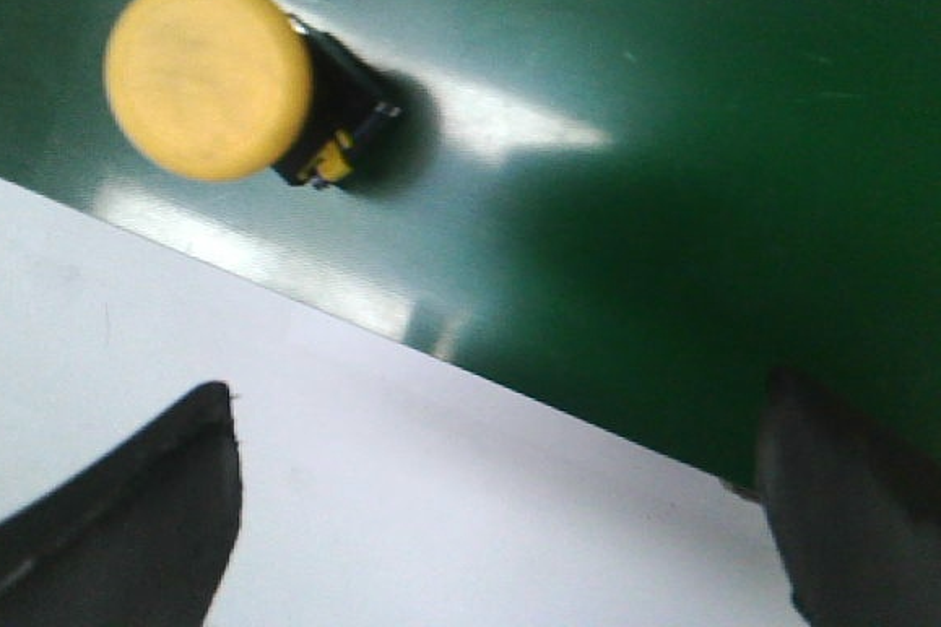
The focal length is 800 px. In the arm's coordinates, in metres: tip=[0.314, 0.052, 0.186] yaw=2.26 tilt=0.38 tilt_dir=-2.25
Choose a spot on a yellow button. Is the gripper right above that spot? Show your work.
Yellow button: at (208, 65)
Spot straight below the gripper: (540, 337)
Error right in the picture ≈ -0.059 m
Error up in the picture ≈ 0.063 m
Picture right, in the arm's axes = (cos(yaw), sin(yaw)) = (cos(2.26), sin(2.26)) = (-0.636, 0.772)
Picture up, in the arm's axes = (-sin(yaw), cos(yaw)) = (-0.772, -0.636)
Move = error right · picture right + error up · picture up = -0.059 · (-0.636, 0.772) + 0.063 · (-0.772, -0.636) = (-0.011, -0.086) m
New position = tip + move = (0.314, 0.052) + (-0.011, -0.086) = (0.303, -0.034) m
Length of the move = √((-0.011)² + (-0.086)²) = 0.087 m
Lined up (within 0.02 m)? 0.087 ≥ 0.02, so no
